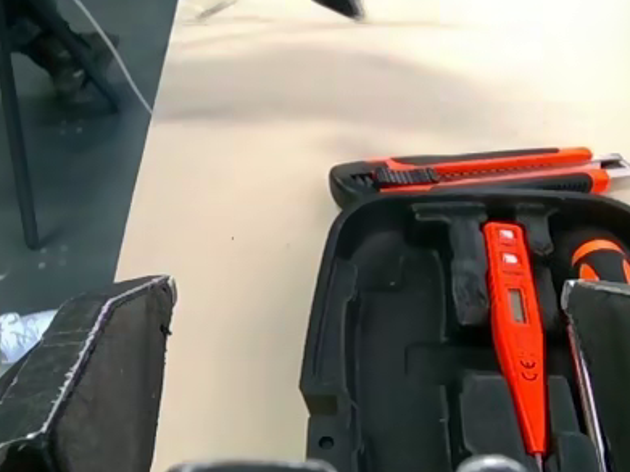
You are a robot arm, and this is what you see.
Let me know the depth of the point at (218, 440). Give it in inches. Answer in a sentence. From the viewpoint of this photo, the point at (218, 440) is 8.9 inches away.
How far away from the viewer does the point at (498, 120) sit? Give it in inches. Answer in a sentence. The depth of the point at (498, 120) is 14.3 inches.
Figure out the depth difference between the point at (414, 152) and the closer point at (579, 300)
Give it in inches. Answer in a sentence. The distance from the camera to the point at (414, 152) exceeds that to the point at (579, 300) by 9.8 inches.
What distance is the point at (551, 171) from the camera at? Give it in inches. Answer in a sentence. The point at (551, 171) lies at roughly 12.4 inches from the camera.
does the point at (463, 297) exceed 5 inches in distance from the camera Yes.
The point at (498, 120) to the point at (579, 300), how far? Give it in inches. Answer in a sentence. distance from the point at (498, 120) to the point at (579, 300) is roughly 11.2 inches
